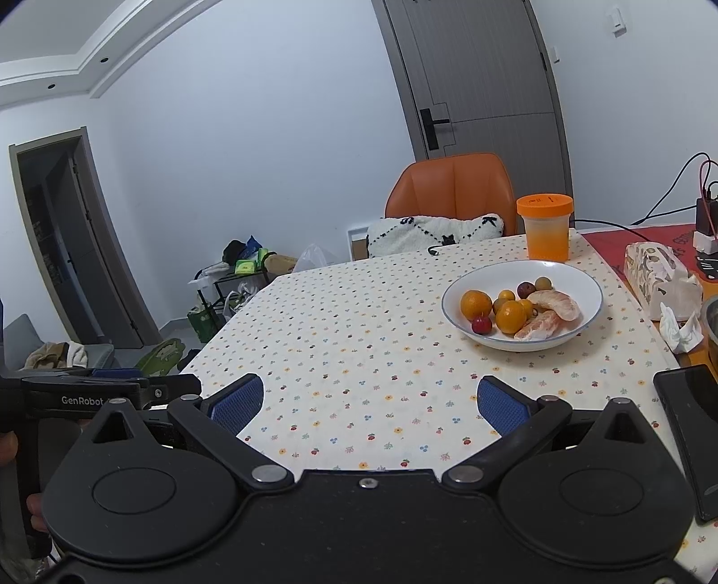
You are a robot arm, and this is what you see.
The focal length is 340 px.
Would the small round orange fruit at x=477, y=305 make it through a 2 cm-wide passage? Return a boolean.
false
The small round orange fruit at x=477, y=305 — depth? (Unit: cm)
40.1 cm
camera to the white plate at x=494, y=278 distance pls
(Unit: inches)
18.5 in
